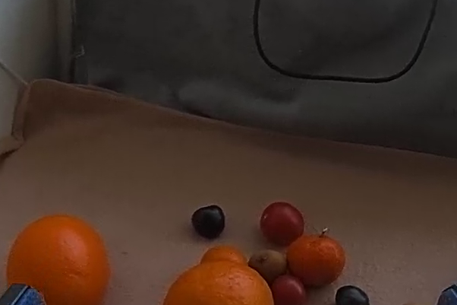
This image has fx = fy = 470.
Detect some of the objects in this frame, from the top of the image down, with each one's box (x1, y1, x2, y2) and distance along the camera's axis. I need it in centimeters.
red cherry tomato: [260, 202, 304, 246]; 34.7 cm
dark blueberry: [191, 205, 225, 240]; 34.8 cm
orange fruit: [286, 231, 346, 288]; 30.9 cm

